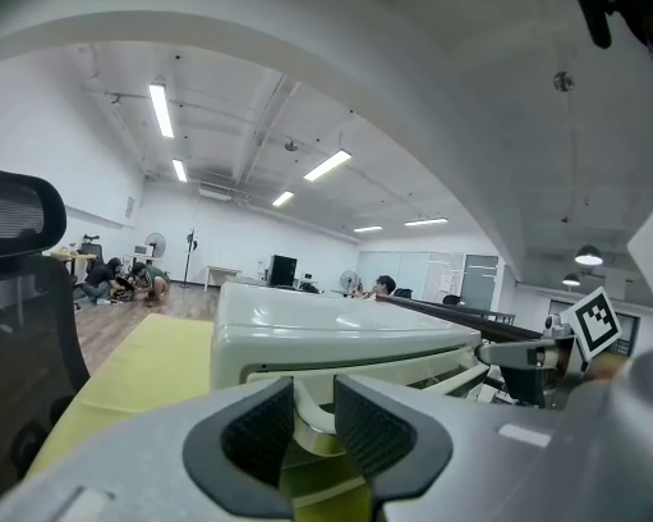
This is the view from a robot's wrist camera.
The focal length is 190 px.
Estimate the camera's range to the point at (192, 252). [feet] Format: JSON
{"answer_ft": 15.3}
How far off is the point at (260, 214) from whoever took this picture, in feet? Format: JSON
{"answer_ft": 18.8}
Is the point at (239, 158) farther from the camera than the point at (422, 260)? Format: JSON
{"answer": false}
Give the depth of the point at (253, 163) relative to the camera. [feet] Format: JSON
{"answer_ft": 13.7}
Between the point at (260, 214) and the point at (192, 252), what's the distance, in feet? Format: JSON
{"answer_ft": 7.6}
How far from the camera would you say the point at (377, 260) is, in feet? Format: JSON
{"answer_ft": 20.0}
